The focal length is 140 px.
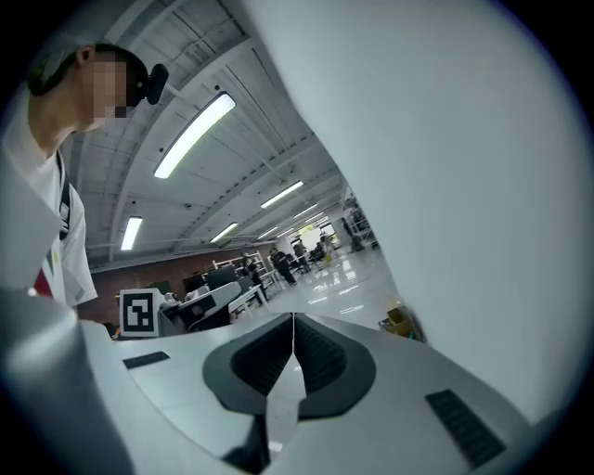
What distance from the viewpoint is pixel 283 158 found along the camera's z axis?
2.710 metres

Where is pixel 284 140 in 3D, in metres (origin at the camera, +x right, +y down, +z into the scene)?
(-0.206, -1.933, 2.358)

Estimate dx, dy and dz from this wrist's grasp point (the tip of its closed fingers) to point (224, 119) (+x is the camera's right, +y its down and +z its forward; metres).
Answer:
(-0.944, -1.681, 1.294)

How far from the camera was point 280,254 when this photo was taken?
4.604m

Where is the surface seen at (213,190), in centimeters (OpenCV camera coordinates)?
(-185.2, -112.8, 279.4)

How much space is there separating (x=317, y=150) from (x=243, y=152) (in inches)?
72.80

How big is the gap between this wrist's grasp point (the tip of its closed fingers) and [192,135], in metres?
1.808

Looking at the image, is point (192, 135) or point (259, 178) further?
point (259, 178)

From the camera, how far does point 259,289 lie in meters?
2.663

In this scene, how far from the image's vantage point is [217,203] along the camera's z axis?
128.60 inches

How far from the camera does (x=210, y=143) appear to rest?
1.658 meters

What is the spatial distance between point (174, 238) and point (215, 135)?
380.0cm

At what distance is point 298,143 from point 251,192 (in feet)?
5.930

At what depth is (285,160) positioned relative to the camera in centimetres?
271.4

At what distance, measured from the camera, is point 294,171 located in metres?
3.616

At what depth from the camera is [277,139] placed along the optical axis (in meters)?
2.253

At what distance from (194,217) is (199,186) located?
4.369 feet

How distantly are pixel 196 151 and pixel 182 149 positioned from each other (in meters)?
0.702

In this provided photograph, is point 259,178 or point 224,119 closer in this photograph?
point 224,119

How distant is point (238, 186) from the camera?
3.054m

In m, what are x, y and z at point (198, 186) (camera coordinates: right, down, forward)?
(-1.970, -1.091, 2.407)

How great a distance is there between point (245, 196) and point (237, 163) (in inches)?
52.24
